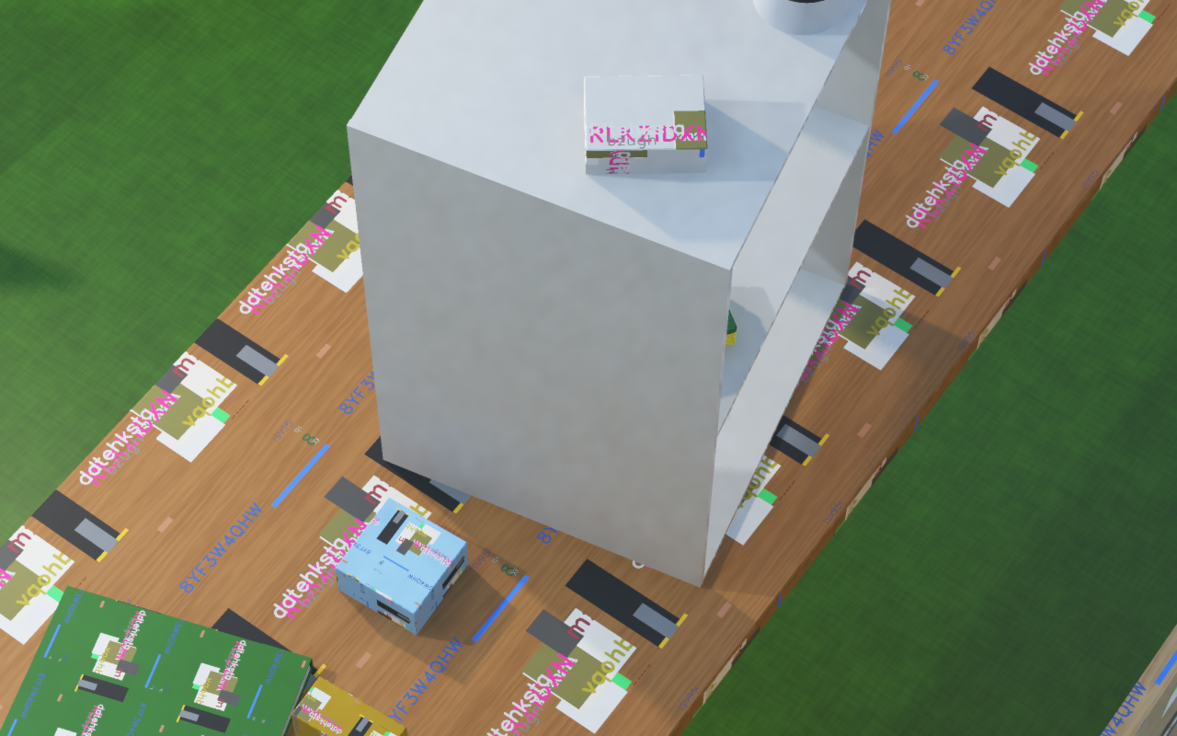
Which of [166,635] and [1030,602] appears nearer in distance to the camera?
[166,635]

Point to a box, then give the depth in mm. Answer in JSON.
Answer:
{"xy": [645, 124], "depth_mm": 2135}

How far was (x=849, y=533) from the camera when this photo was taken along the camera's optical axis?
3.561m

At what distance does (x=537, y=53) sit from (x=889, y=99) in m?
0.710

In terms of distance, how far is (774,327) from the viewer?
8.812 ft

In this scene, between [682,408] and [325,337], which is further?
[325,337]

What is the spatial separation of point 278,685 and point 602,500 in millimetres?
325

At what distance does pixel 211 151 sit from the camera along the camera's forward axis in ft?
12.647

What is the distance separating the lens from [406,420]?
253.2 cm

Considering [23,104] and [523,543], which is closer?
[523,543]

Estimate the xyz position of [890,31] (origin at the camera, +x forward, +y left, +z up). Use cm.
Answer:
(287.7, -30.5, 33.9)

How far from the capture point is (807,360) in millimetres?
2667

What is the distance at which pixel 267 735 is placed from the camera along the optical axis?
2452 millimetres

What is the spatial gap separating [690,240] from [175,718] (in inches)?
26.70

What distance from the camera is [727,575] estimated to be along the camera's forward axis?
2.558 metres

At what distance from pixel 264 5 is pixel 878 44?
1751mm

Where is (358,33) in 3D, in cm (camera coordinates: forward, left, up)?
(396.0, 32.0, 46.4)

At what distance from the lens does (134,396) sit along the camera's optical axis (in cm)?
365.6
